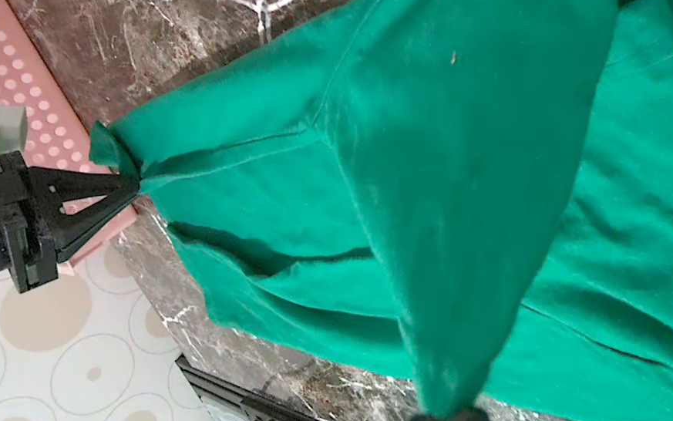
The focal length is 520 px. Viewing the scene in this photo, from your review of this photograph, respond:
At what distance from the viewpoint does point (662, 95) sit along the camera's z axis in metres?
0.16

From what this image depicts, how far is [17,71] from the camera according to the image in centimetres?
60.1

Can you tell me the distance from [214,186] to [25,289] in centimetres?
16.1

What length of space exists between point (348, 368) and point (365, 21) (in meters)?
0.34

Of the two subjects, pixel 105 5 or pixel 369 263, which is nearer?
pixel 369 263

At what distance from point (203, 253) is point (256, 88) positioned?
0.26 meters

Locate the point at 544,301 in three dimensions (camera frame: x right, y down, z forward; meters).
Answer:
(0.107, 0.043, 0.255)

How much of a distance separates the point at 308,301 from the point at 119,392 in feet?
1.86

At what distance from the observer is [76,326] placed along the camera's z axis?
0.87 m

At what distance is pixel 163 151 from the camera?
480mm

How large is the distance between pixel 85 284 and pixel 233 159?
0.56 meters

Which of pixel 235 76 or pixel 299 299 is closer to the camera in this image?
pixel 235 76

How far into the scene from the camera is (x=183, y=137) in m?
0.44

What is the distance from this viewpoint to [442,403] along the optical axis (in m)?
0.09

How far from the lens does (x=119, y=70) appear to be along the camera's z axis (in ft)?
1.63

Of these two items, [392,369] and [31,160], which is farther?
[31,160]

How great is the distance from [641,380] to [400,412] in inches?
10.35

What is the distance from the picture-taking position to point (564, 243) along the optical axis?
0.737 ft

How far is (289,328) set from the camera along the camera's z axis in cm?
49.7

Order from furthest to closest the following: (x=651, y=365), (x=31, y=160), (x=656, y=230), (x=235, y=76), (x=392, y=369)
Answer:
(x=31, y=160)
(x=392, y=369)
(x=235, y=76)
(x=651, y=365)
(x=656, y=230)

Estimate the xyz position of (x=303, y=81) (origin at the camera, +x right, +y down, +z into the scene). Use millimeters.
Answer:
(-16, -70, 301)

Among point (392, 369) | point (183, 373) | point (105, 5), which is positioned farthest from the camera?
point (183, 373)

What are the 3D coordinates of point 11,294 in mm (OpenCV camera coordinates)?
(-418, 95, 821)
